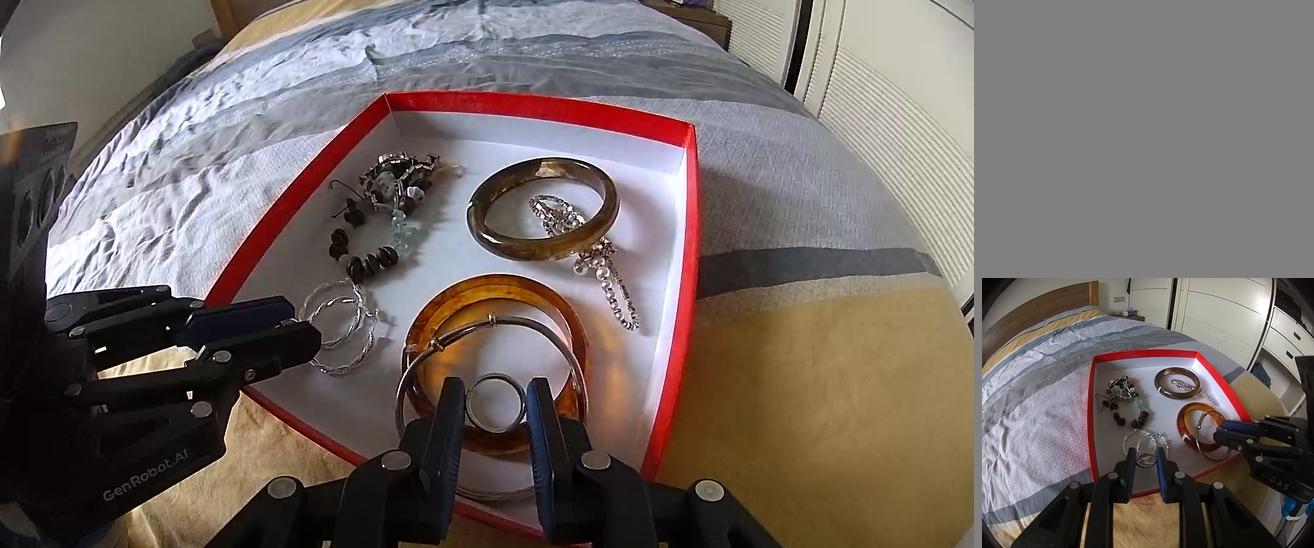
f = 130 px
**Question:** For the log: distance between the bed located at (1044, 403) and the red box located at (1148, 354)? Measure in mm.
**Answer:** ~202 mm

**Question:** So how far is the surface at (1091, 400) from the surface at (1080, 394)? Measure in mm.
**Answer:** ~58 mm

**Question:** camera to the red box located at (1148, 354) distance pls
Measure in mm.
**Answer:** ~208 mm

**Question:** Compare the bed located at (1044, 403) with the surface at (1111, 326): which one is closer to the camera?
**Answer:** the bed located at (1044, 403)

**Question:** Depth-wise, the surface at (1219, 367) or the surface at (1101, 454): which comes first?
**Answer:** the surface at (1101, 454)

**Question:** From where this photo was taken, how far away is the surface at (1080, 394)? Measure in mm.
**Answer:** ~180 mm

